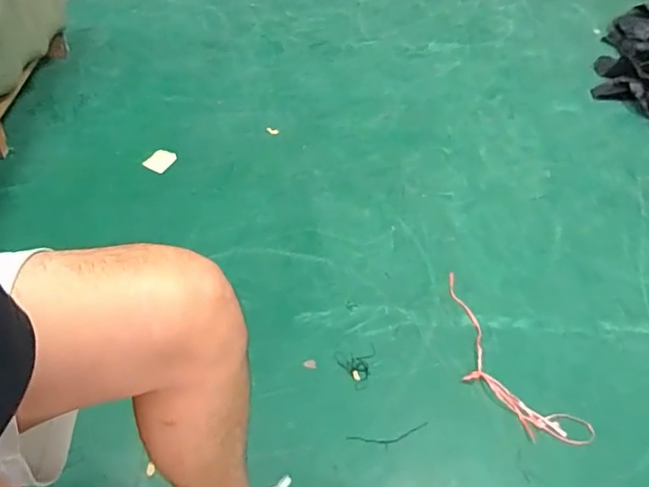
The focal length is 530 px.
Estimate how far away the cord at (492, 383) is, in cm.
98.6
